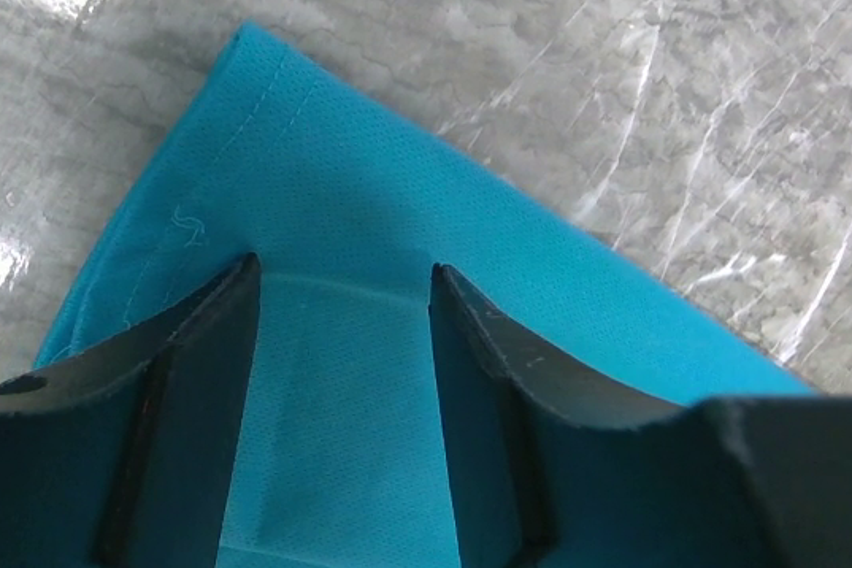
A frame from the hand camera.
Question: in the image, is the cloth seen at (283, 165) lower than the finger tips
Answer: nope

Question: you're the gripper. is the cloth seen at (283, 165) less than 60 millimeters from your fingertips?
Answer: yep

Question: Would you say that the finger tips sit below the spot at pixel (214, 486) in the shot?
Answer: nope

